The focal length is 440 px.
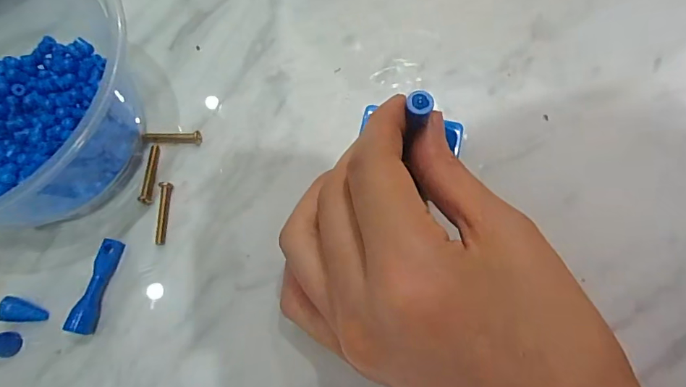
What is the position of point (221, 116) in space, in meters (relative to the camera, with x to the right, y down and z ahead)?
(-0.056, -0.036, 0.205)

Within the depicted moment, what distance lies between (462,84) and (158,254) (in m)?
0.156

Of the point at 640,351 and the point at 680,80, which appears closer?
the point at 640,351

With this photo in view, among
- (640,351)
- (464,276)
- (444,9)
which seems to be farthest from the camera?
(444,9)

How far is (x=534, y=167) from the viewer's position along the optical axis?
19.6 cm

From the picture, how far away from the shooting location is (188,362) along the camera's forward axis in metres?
0.173

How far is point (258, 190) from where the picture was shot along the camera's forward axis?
0.638ft

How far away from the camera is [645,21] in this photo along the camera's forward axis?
21.9 centimetres

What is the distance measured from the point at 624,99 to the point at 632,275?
8.2cm

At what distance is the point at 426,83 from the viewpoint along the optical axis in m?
0.210

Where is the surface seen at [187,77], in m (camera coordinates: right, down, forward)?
(-0.074, -0.055, 0.211)

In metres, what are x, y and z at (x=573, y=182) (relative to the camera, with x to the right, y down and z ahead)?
(0.100, -0.005, 0.193)

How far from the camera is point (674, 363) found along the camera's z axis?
0.170 metres

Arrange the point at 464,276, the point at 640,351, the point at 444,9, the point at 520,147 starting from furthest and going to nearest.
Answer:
1. the point at 444,9
2. the point at 520,147
3. the point at 640,351
4. the point at 464,276

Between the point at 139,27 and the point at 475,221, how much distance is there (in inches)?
7.35

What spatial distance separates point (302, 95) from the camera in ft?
0.684

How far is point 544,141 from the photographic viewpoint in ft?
0.657

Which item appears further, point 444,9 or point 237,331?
point 444,9

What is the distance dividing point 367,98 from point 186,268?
0.362ft

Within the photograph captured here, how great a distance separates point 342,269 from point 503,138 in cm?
11.3

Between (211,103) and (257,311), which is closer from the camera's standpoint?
(257,311)

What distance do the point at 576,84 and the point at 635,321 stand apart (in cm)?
10.7

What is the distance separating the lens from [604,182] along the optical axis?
0.194 meters
